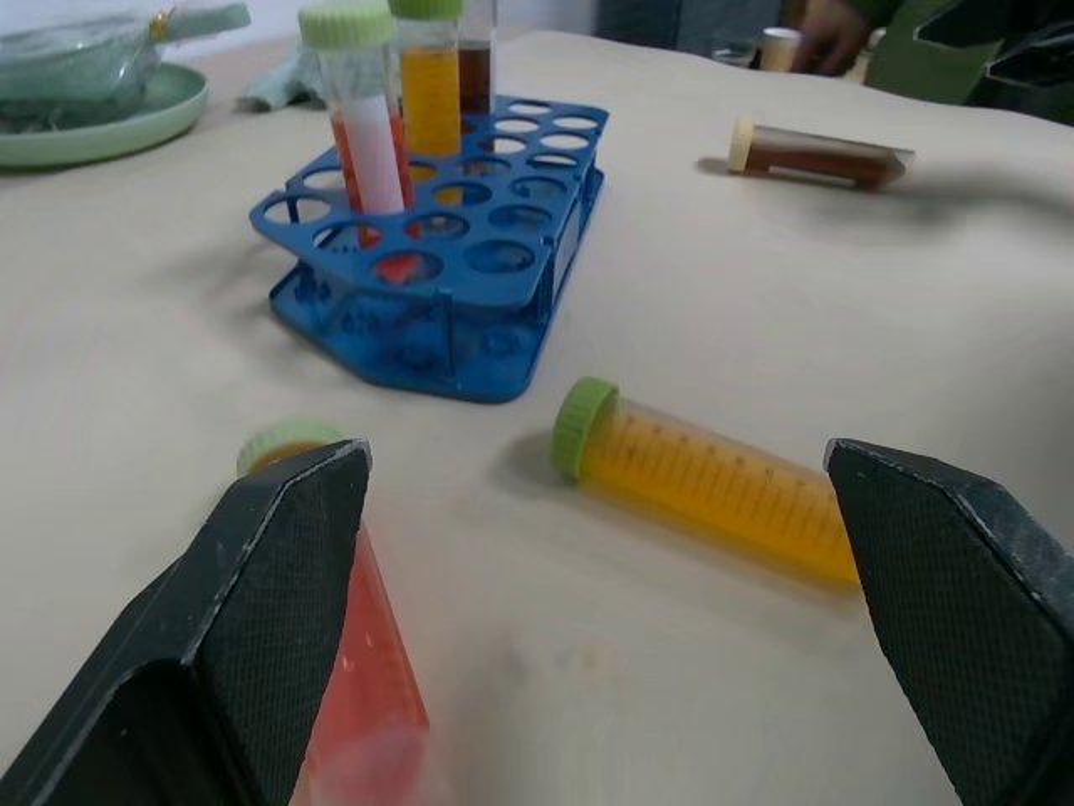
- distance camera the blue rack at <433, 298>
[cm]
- 23.7 centimeters
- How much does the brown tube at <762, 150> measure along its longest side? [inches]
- 4.4 inches
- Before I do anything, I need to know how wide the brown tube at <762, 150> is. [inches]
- 1.0 inches
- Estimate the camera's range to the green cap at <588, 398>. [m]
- 0.215 meters
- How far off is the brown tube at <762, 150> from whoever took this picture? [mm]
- 436 millimeters
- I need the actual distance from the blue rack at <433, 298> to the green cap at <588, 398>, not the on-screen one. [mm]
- 68 millimeters
